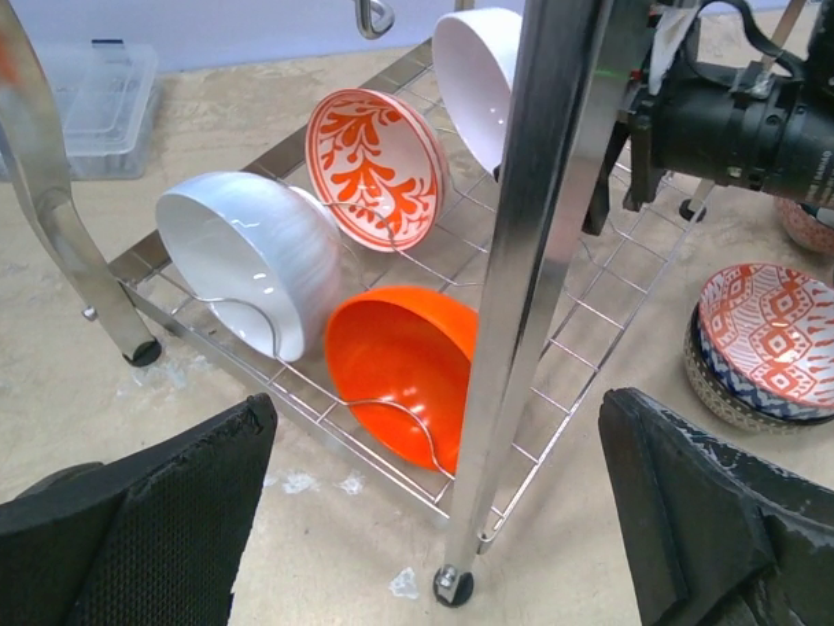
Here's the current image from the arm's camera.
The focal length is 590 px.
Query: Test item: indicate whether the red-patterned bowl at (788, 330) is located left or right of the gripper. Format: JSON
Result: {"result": "right"}
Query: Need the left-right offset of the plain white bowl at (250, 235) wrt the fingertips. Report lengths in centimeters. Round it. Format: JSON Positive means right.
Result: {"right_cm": -11}
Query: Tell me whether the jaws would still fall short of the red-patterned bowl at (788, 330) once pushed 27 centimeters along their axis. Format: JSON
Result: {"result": false}
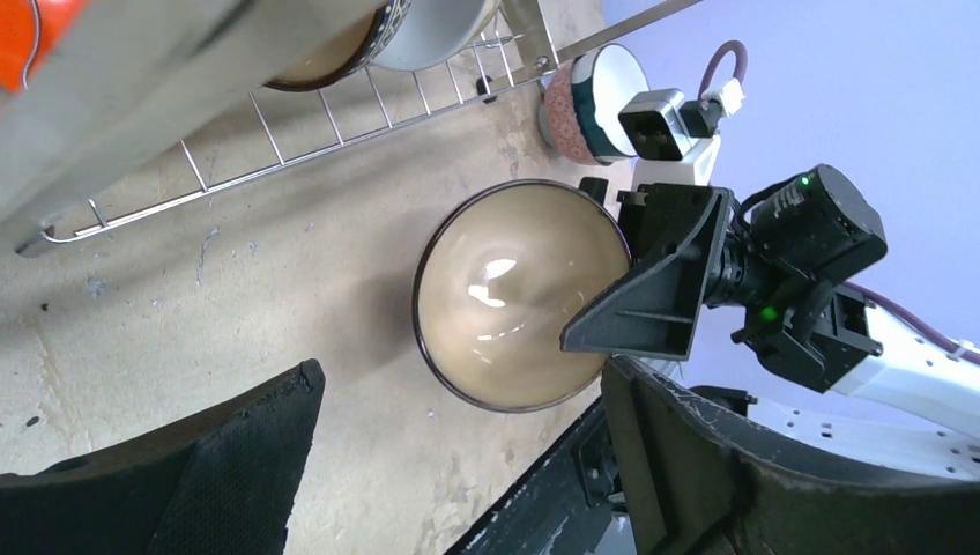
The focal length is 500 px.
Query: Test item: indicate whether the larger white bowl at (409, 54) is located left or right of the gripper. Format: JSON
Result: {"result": "left"}
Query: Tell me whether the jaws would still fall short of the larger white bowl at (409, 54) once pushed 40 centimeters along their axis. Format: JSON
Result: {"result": false}
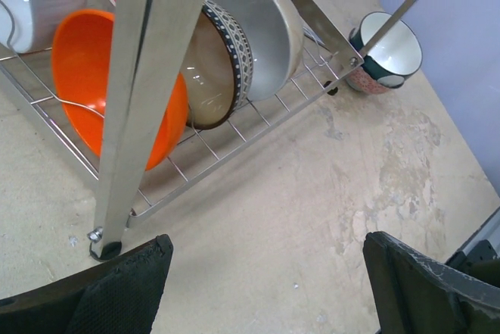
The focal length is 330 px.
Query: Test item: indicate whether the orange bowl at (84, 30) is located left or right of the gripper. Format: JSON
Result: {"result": "left"}
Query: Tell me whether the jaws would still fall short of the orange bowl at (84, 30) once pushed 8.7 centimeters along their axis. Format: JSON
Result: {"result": true}
